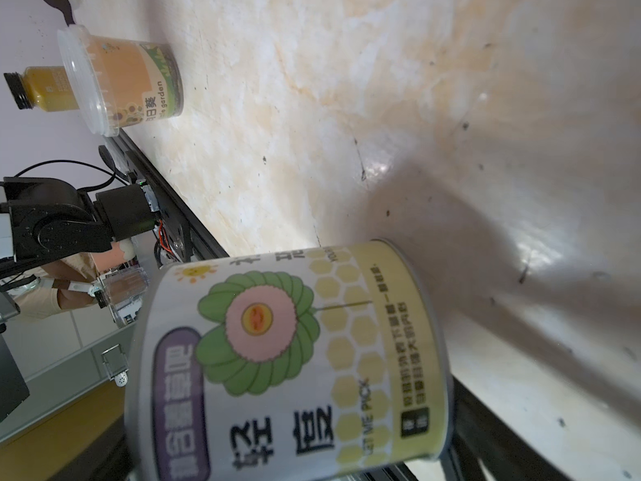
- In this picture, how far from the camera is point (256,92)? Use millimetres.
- 156 mm
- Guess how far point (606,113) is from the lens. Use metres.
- 0.069 m
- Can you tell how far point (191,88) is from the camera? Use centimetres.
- 21.1 cm
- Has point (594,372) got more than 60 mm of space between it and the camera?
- yes
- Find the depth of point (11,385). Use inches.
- 27.5 in
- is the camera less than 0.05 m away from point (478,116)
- no
